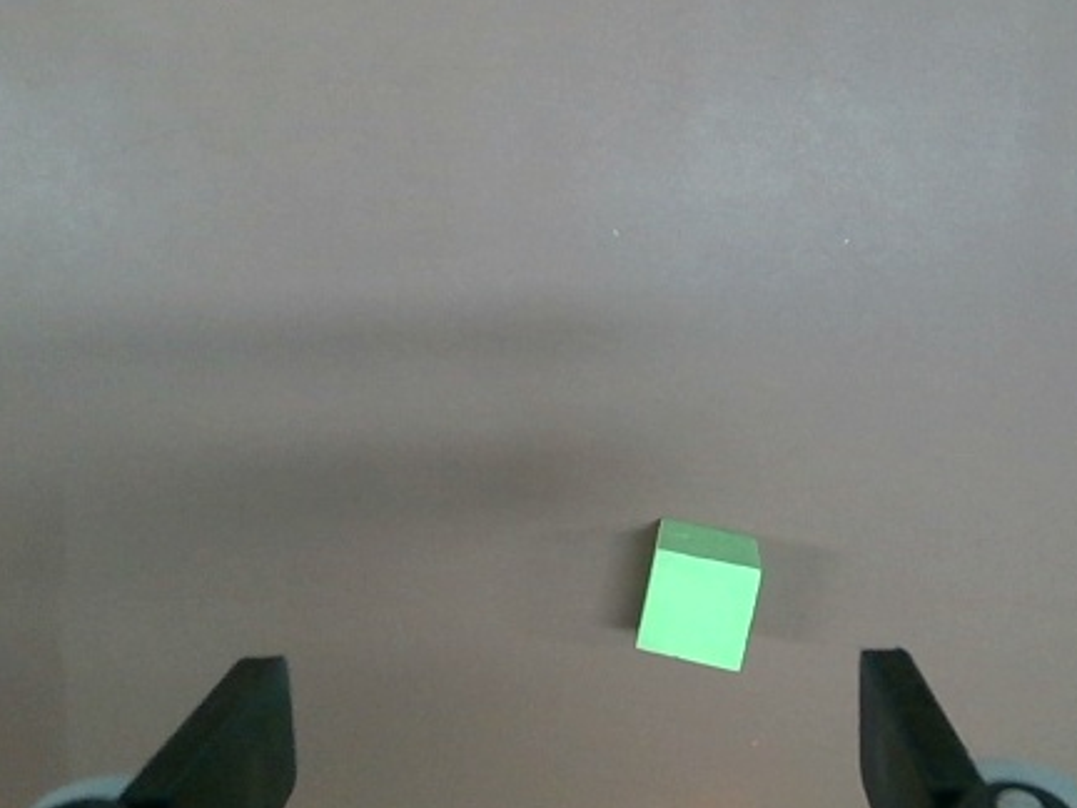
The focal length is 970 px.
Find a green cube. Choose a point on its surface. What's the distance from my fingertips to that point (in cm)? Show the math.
Where the fingertips would meet: pixel (578, 664), depth ≈ 16.4 cm
Green cube: pixel (704, 577), depth ≈ 53.7 cm
Forward = object depth − fingertip depth = 53.7 − 16.4 = 37.3 cm
Right of the fingertips ≈ 4.6 cm
Down from the fingertips ≈ 8.7 cm
Distance = √(forward² + right² + down²) = √(37.3² + 4.6² + 8.7²) = 38.6 cm
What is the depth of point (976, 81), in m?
0.564
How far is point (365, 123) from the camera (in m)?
0.571
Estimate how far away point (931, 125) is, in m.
0.567
